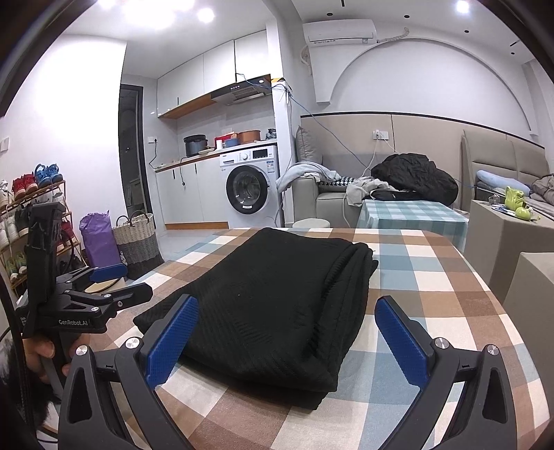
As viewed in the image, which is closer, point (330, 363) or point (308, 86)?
point (330, 363)

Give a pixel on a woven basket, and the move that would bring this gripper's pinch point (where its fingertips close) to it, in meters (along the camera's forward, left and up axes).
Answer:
[139,242], offset (1.314, 1.173, 0.001)

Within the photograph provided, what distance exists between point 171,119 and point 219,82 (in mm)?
1290

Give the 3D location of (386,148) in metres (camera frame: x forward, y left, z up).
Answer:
(2.145, -1.214, 1.061)

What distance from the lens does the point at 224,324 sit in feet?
0.716

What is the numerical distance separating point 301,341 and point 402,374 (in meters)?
0.111

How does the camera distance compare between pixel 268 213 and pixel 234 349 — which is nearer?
pixel 234 349

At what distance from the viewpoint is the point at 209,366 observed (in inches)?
6.64

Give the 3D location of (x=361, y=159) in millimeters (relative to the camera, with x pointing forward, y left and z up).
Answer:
(2262, -905, 918)

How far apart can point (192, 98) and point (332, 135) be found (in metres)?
2.045

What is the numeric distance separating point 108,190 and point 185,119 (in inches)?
79.51

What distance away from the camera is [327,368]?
144 mm

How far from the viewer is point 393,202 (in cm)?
143.9

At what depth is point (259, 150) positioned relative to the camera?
2.210 m

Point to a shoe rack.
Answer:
(31, 197)

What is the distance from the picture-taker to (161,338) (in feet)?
0.235

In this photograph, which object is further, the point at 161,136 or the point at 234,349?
the point at 161,136

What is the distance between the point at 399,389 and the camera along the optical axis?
5.41 inches

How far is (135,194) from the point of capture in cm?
270.6
